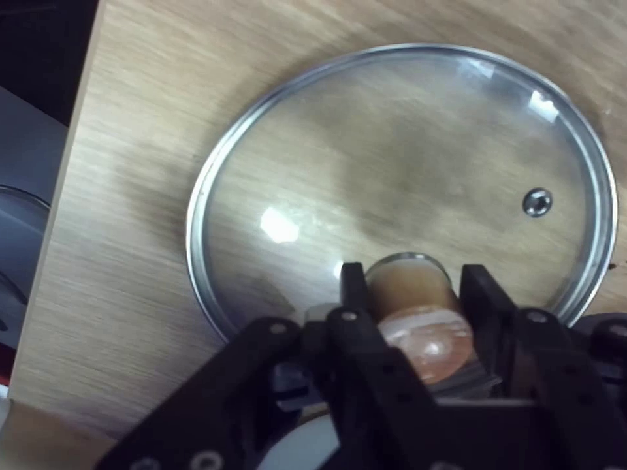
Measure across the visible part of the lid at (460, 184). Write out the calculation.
Real size: about 17.4 cm
Opposite edges: (192, 196), (612, 178)
Apparent size = sqrt((612 - 192)^2 + (196 - 178)^2) = 420 px
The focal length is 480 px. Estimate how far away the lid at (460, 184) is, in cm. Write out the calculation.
Distance from the camera = focal length * real size / apparent size = 480 * 17.4 / 420 = 19.9 cm
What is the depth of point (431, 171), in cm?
19.8
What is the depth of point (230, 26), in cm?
16.6
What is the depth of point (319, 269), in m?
0.22
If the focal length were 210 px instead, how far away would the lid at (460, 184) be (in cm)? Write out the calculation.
Distance from the camera = focal length * real size / apparent size = 210 * 17.4 / 420 = 8.7 cm
